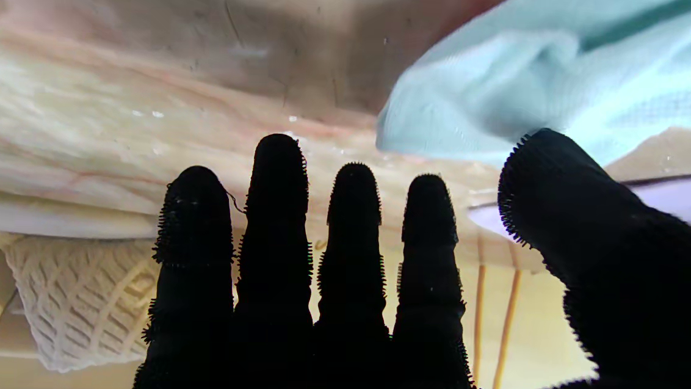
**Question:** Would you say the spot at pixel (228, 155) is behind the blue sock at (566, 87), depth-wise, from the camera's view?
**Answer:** yes

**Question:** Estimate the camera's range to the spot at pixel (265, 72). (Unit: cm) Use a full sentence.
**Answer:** The distance from the camera to the spot at pixel (265, 72) is 11.1 cm.

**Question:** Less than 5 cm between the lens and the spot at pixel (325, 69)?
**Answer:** no

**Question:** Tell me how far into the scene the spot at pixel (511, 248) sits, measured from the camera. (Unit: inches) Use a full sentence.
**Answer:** The range from the camera to the spot at pixel (511, 248) is 13.8 in.

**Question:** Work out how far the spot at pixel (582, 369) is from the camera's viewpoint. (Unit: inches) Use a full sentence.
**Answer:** Looking through the camera, the spot at pixel (582, 369) is about 21.7 in away.

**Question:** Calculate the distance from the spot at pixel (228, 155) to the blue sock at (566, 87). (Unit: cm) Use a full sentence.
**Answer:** The Euclidean distance from the spot at pixel (228, 155) to the blue sock at (566, 87) measures 15.9 cm.

